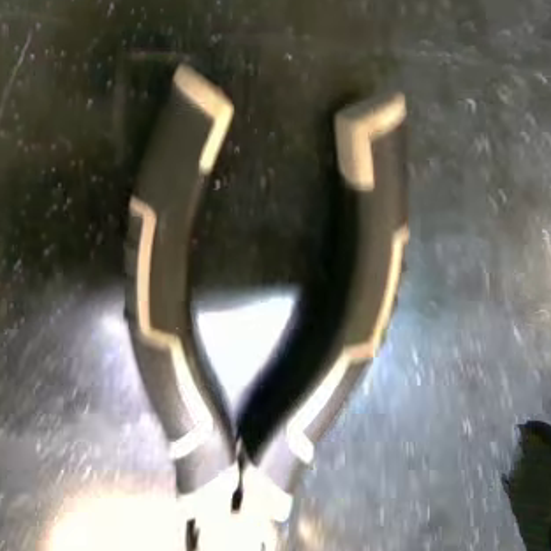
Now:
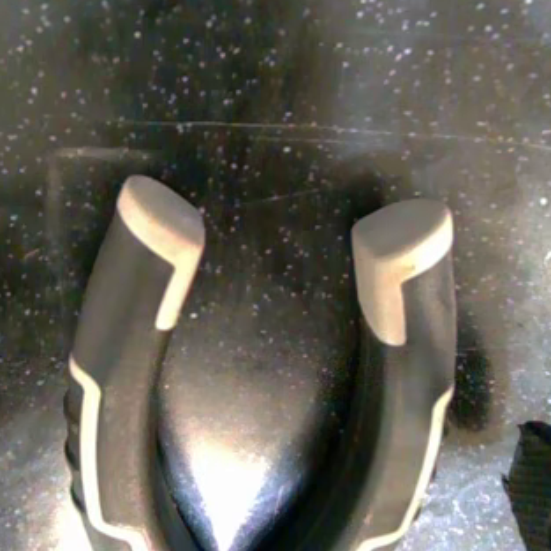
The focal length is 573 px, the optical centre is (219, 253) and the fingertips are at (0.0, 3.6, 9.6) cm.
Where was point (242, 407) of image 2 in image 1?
[252, 261]
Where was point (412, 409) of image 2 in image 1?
[380, 241]
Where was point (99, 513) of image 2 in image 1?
[148, 321]
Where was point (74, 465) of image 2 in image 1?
[131, 283]
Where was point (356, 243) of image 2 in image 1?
[337, 121]
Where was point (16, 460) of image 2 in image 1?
[76, 302]
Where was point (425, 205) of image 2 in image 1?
[386, 93]
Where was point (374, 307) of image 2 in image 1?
[350, 160]
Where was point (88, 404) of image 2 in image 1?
[146, 228]
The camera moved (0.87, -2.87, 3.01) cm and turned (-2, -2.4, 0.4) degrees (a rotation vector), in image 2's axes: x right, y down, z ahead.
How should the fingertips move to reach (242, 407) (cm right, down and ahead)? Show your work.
Same point in image 1: (252, 261)
Lens distortion: small
With the camera's turn undone = (252, 261) rotated by (2, 2.4, -0.4) degrees = (276, 241)
Disparity in y = 241 - 407 = -166 px
Pixels from centre = 241 - 253 = -12 px
Depth = (focal length × move down - pixels from centre × move ahead) / disparity = (573 × (-2.87) - (-12) × 3.01) / (-166) = (-1644.51 - (-36.12)) / (-166) = -1608.39 / (-166) = 9.7 cm
Right of the camera = (x - centre x) × depth / focal length = (242 - 219) × 9.7 / 573 = 0.4 cm
Down from the camera = (y - centre y) × depth / focal length = (407 - 253) × 9.7 / 573 = 2.6 cm
Offset = (right, down, depth) - fingertips = (0.4, 2.6, 9.7) - (0.0, 3.6, 9.6) = (0.4, -1.0, 0.1) cm
If I closed now, would that point be between the fingertips? yes
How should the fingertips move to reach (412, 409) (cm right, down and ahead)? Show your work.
Same point in image 1: (380, 241)
Lens distortion: small
With the camera's turn undone = (380, 241) rotated by (2, 2.4, -0.4) degrees = (406, 219)
Disparity in y = 219 - 409 = -190 px
Pixels from centre = 219 - 253 = -34 px
Depth = (focal length × move down - pixels from centre × move ahead) / disparity = (573 × (-2.87) - (-34) × 3.01) / (-190) = (-1644.51 - (-102.34)) / (-190) = -1542.17 / (-190) = 8.1 cm
Right of the camera = (x - centre x) × depth / focal length = (412 - 219) × 8.1 / 573 = 2.7 cm
Down from the camera = (y - centre y) × depth / focal length = (409 - 253) × 8.1 / 573 = 2.2 cm
Offset = (right, down, depth) - fingertips = (2.7, 2.2, 8.1) - (0.0, 3.6, 9.6) = (2.7, -1.4, -1.5) cm
If I closed now, would that point be between the fingertips? no
